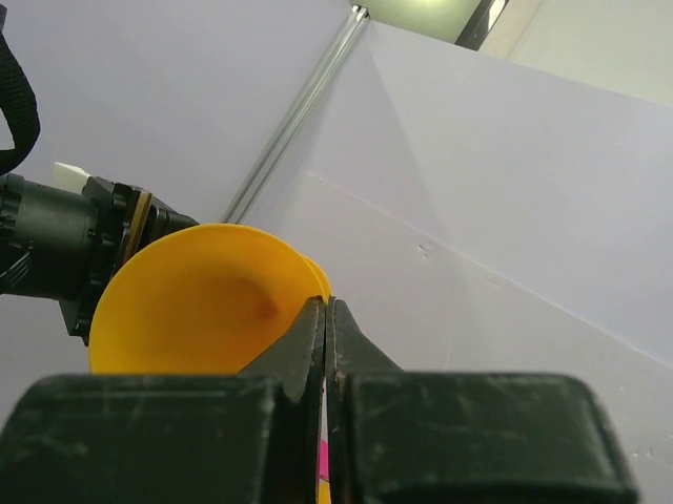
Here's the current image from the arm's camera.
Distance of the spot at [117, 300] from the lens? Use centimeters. It's roughly 14.4 centimeters from the lens.
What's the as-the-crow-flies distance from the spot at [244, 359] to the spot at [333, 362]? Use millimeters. It comes to 90 millimeters.
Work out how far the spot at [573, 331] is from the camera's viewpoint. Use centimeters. Depth: 59.2 centimeters.
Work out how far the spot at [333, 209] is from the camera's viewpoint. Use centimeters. I'd estimate 78.0 centimeters.
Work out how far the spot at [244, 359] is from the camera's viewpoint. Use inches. Maybe 6.6 inches.
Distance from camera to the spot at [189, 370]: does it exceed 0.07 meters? yes
